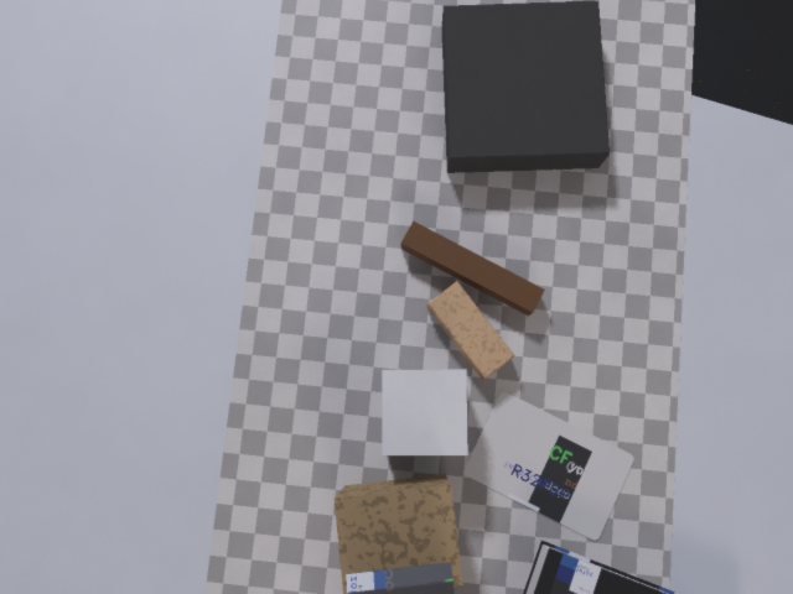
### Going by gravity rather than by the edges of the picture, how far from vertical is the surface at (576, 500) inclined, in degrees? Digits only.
90

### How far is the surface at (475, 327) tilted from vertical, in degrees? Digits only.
90

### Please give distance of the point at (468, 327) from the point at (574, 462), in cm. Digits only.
10

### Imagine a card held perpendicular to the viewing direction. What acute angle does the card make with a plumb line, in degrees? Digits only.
81

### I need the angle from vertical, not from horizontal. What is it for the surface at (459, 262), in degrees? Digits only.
89

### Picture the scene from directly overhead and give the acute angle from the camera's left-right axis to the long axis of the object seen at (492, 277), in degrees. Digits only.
28

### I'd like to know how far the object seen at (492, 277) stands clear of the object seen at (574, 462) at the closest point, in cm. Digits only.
5

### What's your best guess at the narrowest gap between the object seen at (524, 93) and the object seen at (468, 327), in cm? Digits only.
7

